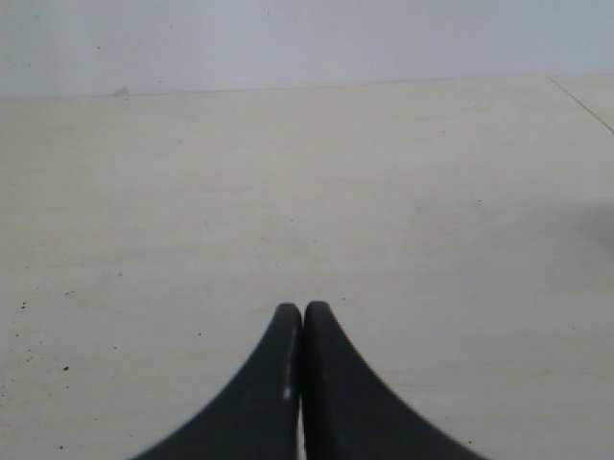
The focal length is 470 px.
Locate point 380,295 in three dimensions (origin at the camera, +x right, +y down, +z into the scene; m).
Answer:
(0.059, 0.067, 0.370)

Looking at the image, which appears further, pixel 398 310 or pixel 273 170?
pixel 273 170

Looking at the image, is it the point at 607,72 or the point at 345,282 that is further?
the point at 607,72

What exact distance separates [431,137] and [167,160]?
0.313 metres

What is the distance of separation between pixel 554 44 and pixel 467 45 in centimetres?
12.5

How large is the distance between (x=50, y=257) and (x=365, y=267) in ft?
0.894

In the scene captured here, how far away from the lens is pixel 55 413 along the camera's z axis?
0.299 m

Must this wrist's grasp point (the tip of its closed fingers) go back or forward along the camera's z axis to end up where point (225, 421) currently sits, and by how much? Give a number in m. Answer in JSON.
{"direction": "back", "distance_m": 0.052}

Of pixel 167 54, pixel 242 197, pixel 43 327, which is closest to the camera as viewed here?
pixel 43 327

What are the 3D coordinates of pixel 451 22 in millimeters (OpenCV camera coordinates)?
(197, -253, 642)

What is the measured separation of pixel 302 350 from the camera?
0.309ft

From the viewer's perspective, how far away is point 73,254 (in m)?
0.418

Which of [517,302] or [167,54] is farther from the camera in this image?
[167,54]

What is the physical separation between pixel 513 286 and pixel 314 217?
0.181 metres

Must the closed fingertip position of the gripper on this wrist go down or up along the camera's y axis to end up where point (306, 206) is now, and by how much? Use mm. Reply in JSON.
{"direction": "up", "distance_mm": 35}

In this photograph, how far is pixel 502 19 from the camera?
2.117 ft

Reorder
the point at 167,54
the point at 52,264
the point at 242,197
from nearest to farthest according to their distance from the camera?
the point at 52,264 < the point at 242,197 < the point at 167,54

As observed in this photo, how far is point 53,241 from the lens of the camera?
43.2 centimetres

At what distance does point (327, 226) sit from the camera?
17.29 inches

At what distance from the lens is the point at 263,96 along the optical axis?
0.684m

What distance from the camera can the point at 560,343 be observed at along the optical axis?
0.331 meters

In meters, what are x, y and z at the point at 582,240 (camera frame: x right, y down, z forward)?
(0.243, 0.026, 0.418)

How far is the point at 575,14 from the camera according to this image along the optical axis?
64.8 cm

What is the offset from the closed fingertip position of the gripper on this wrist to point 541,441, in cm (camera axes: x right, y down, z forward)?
(13.8, 10.3, 15.7)

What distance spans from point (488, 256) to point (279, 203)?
19.8 centimetres

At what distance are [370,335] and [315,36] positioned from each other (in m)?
0.444

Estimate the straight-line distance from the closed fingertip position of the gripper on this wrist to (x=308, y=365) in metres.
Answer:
0.026
